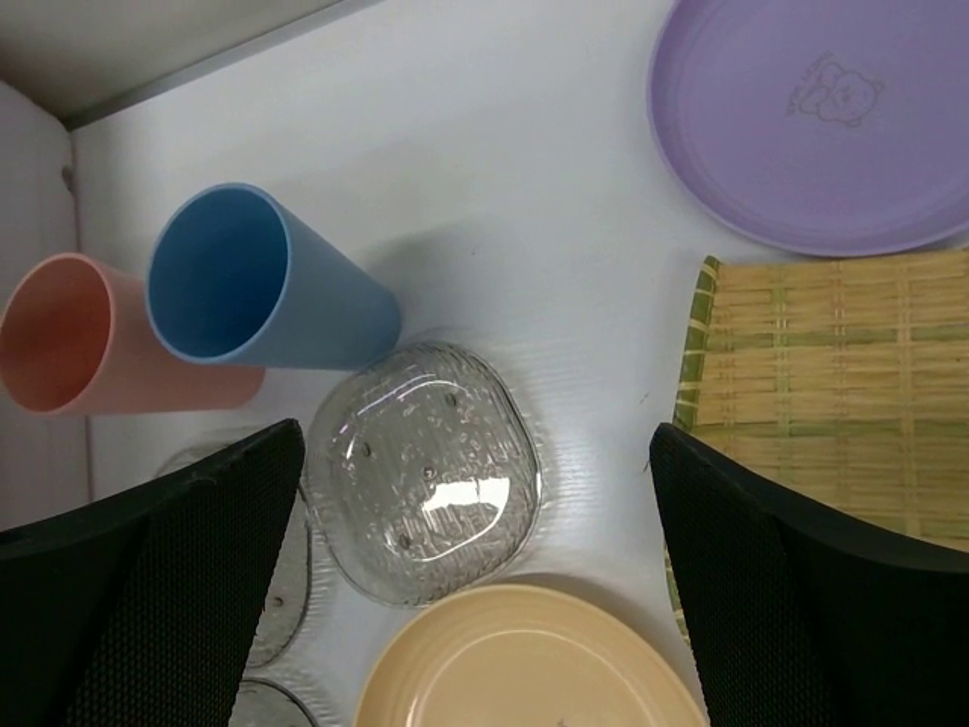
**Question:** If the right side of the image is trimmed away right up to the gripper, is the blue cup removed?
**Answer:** No

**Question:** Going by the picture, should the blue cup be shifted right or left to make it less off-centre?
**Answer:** Right

